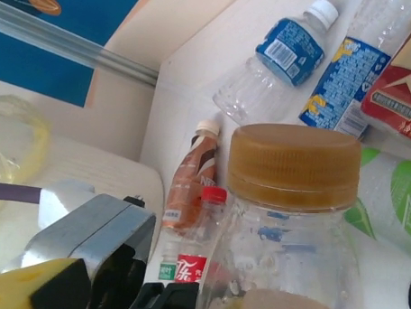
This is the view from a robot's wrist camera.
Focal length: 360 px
> How far would the fingers have to move in a straight line to touch the orange-labelled bottle seen at x=286, y=232?
19mm
> How far would the fingers have to move in a straight line to touch the brown bottle seen at x=194, y=178?
[A] 48mm
[B] 368mm
[C] 95mm
[D] 187mm
B
